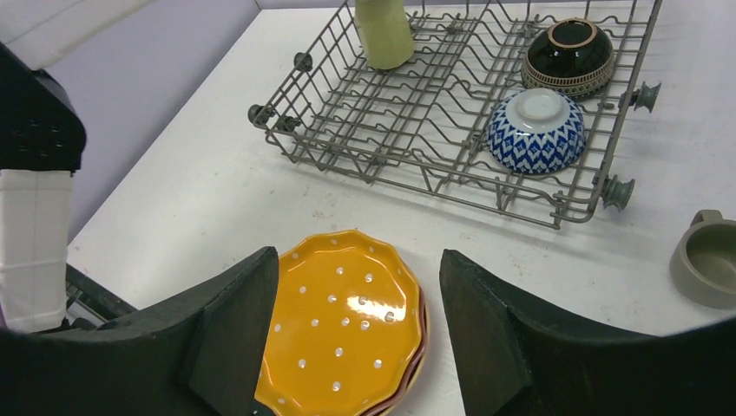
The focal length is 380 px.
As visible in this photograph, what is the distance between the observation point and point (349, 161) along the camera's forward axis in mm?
566

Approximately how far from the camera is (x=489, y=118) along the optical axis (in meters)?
0.510

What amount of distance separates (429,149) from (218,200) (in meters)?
0.348

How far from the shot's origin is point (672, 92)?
0.451 m

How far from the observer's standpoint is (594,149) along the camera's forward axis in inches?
17.33

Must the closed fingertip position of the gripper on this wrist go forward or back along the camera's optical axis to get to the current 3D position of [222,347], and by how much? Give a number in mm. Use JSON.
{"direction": "back", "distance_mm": 60}

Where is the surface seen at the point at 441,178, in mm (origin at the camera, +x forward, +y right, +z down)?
(494, 100, -37)

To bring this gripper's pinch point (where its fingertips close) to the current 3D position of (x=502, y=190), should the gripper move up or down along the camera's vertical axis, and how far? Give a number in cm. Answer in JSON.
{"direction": "up", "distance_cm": 3.8}

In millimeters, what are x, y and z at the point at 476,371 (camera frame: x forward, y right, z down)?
(101, 30, 44)

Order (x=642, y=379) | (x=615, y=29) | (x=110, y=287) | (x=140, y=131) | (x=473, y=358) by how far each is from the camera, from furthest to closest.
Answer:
(x=140, y=131), (x=110, y=287), (x=615, y=29), (x=473, y=358), (x=642, y=379)

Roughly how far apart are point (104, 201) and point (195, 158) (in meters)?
0.216

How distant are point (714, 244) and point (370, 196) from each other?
36.1 cm

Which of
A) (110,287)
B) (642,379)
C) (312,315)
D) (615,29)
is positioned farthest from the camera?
(110,287)

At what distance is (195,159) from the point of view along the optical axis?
69.5 cm

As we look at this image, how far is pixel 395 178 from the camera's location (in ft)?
1.705

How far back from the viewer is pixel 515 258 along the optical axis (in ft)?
1.342

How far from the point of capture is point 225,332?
91mm

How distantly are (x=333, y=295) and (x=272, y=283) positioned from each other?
0.269 m

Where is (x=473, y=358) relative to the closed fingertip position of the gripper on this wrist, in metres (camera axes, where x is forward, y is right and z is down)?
(-0.046, 0.033, 0.023)

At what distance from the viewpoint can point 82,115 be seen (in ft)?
2.220

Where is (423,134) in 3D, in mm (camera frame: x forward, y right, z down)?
(544, 84, -105)

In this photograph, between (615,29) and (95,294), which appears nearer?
(615,29)

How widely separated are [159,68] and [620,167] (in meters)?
0.830

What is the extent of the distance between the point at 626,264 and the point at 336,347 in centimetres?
29.9

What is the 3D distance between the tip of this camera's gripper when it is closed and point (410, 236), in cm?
32.2

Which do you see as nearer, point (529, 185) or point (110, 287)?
point (529, 185)

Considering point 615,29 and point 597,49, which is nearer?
point 597,49
